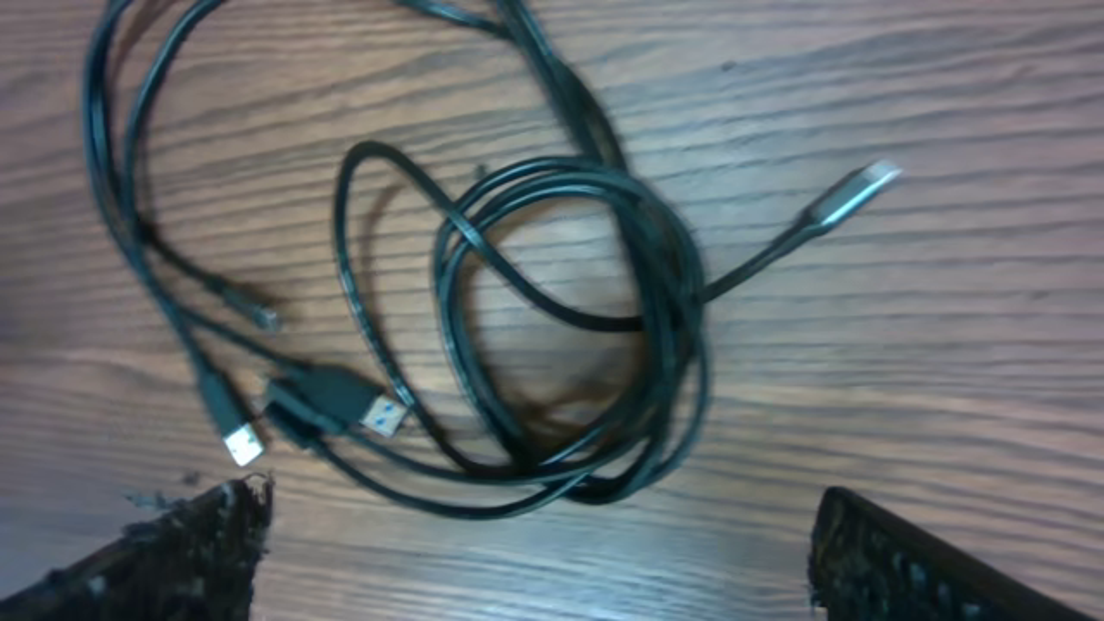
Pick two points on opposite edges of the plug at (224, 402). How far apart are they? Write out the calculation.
Physical size ≈ 4.2 cm
Endpoints: (207, 369), (254, 459)
Size in pixels = √((254 - 207)² + (459 - 369)²) = 102 px
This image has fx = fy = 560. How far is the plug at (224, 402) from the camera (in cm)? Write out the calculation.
Depth = focal length · physical size / size in pixels = 560 · 4.2 / 102 = 23.1 cm
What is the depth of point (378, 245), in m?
0.216
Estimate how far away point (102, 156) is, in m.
0.231
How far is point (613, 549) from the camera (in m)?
0.206
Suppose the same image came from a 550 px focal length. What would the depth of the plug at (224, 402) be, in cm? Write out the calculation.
Depth = focal length · physical size / size in pixels = 550 · 4.2 / 102 = 22.6 cm
